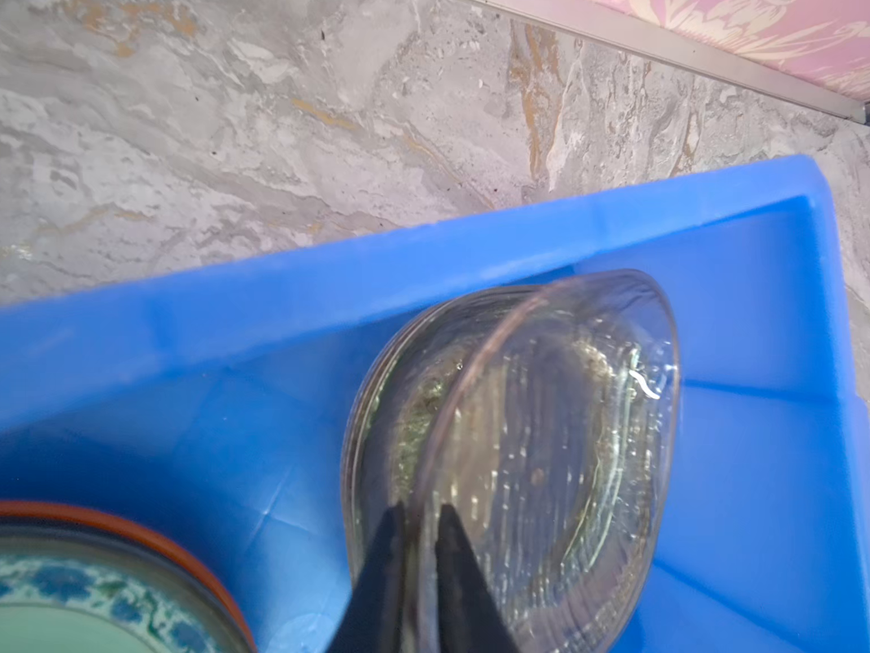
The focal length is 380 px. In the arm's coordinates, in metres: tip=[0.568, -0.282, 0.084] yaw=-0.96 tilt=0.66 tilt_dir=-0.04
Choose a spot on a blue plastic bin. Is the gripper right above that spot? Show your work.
Blue plastic bin: pixel (17, 388)
Spot straight below the gripper: (418, 527)
Error right in the picture: about -0.062 m
Error up in the picture: about 0.041 m
Picture right, in the arm's axes = (cos(yaw), sin(yaw)) = (cos(-0.96), sin(-0.96)) = (0.574, -0.819)
Picture up, in the arm's axes = (-sin(yaw), cos(yaw)) = (0.819, 0.574)
Move = error right * picture right + error up * picture up = -0.062 * (0.574, -0.819) + 0.041 * (0.819, 0.574) = (-0.002, 0.074) m
Target = tip + move = (0.568, -0.282) + (-0.002, 0.074) = (0.566, -0.208) m
Distance to move = sqrt((-0.002)^2 + 0.074^2) = 0.074 m
Lined up (within 0.02 m)? 0.074 >= 0.02, so no
